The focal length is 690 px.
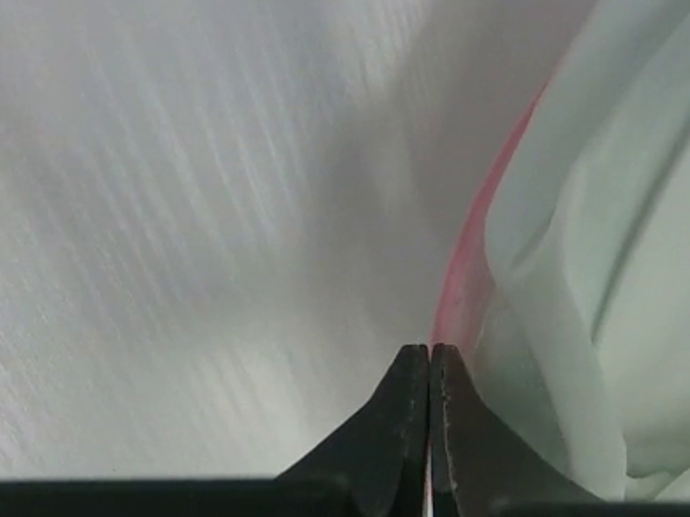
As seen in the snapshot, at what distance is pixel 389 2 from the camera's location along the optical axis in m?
0.16

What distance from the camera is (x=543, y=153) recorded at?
152 millimetres

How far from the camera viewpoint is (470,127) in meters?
0.17

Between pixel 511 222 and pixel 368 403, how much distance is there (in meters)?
0.06

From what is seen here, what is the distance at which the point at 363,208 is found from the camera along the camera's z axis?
6.72 inches

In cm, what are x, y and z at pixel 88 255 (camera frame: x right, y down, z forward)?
(-5.6, 0.0, 15.9)

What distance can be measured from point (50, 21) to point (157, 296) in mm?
61

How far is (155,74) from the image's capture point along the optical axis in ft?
0.50

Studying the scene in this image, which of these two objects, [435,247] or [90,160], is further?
[435,247]

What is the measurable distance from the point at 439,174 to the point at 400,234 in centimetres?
1.8

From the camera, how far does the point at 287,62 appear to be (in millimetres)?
157

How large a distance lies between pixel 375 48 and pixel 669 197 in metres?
0.08

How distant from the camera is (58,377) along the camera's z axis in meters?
0.17

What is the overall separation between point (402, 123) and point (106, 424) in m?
0.10

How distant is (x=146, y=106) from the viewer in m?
0.15

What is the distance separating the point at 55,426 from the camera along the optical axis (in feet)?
0.55

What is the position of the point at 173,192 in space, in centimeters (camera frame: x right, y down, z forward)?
(-3.8, -1.5, 15.9)

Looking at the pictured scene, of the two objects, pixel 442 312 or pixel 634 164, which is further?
pixel 442 312

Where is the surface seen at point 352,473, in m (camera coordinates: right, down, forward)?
(0.001, 0.025, 0.080)

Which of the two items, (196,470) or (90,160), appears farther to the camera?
(196,470)

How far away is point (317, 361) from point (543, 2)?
0.350 feet
